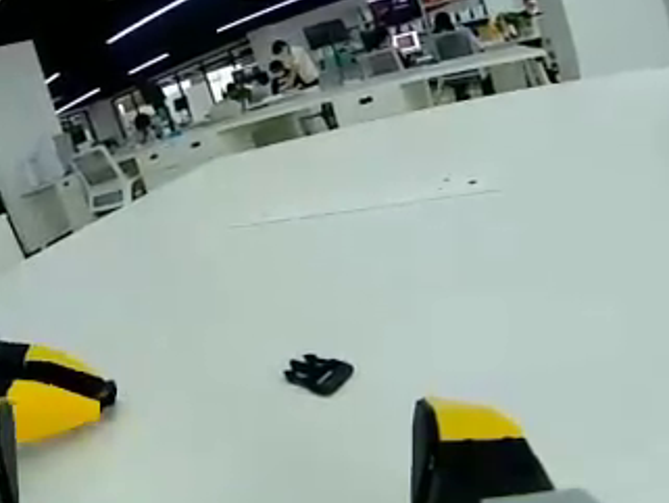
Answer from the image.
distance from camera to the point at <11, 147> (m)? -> 3.59m
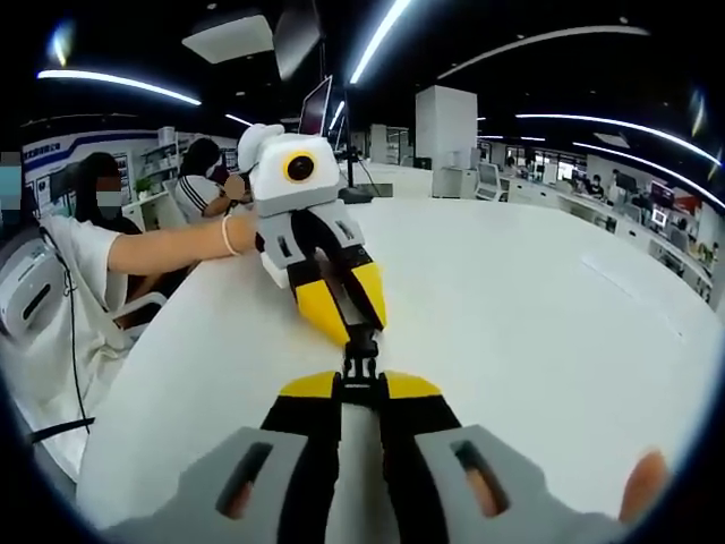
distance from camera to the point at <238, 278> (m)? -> 0.24m
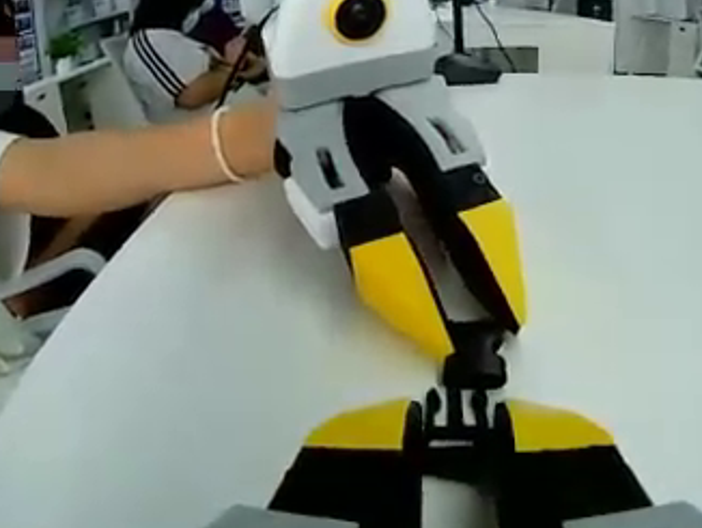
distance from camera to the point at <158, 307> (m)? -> 0.21m
